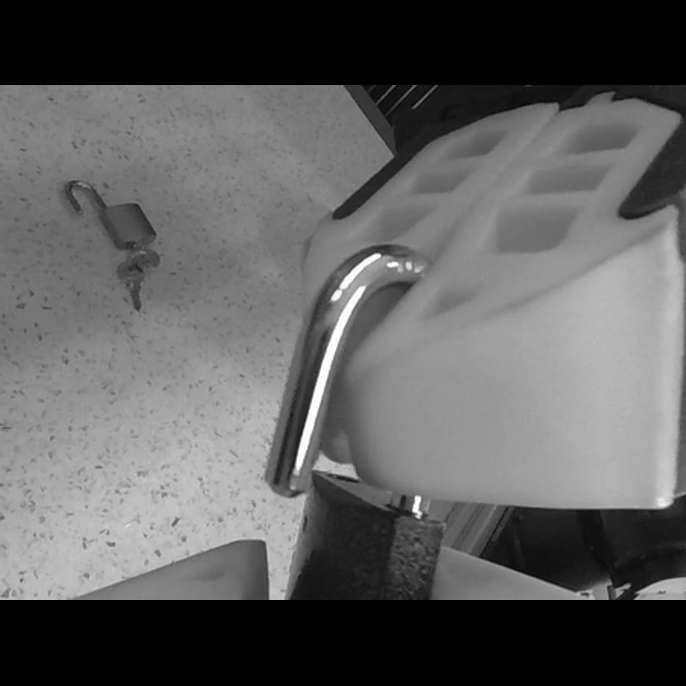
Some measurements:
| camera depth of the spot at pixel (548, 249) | 7.0 cm |
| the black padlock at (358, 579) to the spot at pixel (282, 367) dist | 31.6 cm |
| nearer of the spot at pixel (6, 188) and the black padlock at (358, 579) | the black padlock at (358, 579) |
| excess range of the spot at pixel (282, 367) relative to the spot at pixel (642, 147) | 31.2 cm |
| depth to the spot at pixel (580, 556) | 39.7 cm |
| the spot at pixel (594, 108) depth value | 8.9 cm |
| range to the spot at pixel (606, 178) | 7.0 cm |
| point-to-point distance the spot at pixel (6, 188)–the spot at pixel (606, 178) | 32.9 cm |
